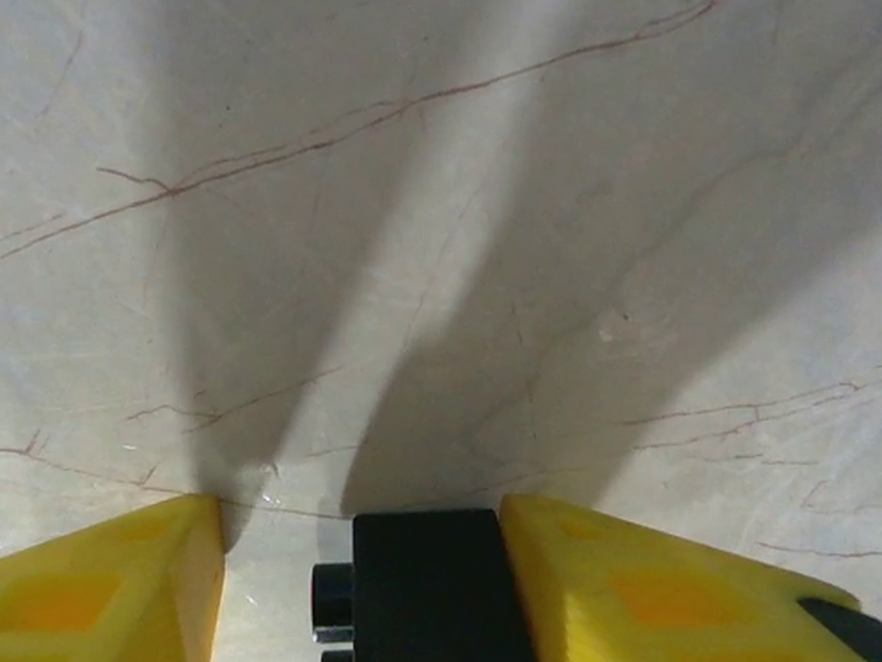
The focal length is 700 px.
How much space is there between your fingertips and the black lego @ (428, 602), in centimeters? 1.6 cm.
